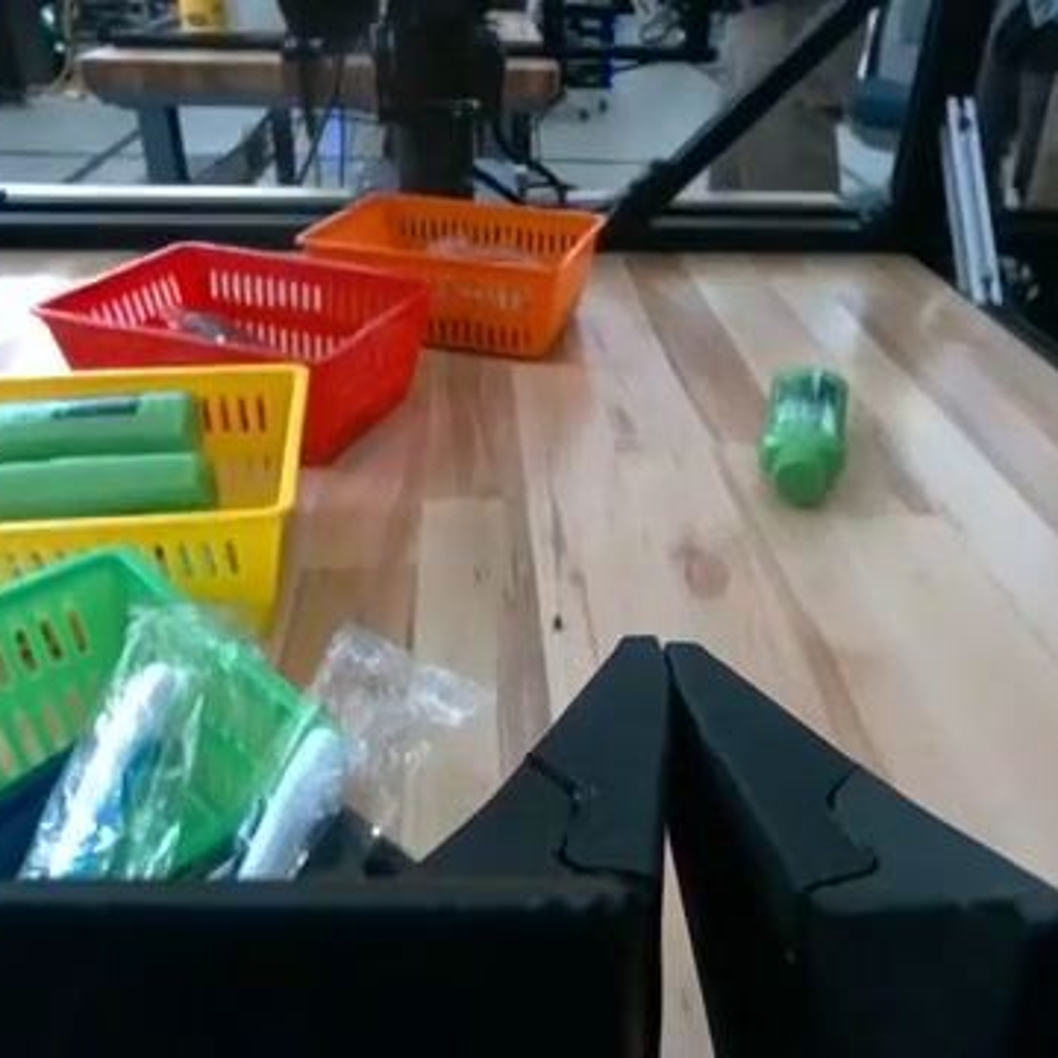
> Which side border of the image, left or right, has more space between it and the green bottle at (806,427)?
Left
> Suppose two copies of the green bottle at (806,427) slid sideways at the same speed in opposite directions. Which way, left or right, is the one that exits the photo first going?
Right
